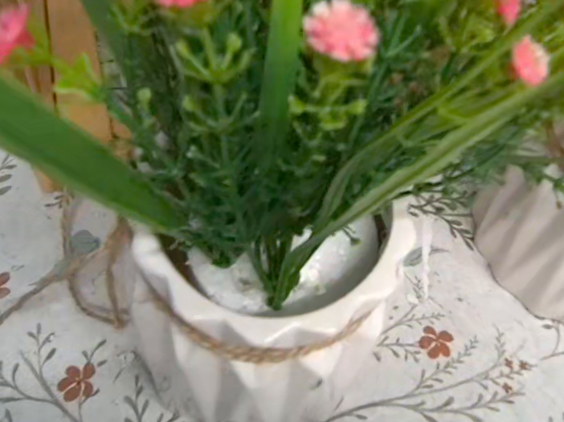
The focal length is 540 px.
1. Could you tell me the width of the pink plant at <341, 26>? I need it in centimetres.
Looks like 1.0 cm.
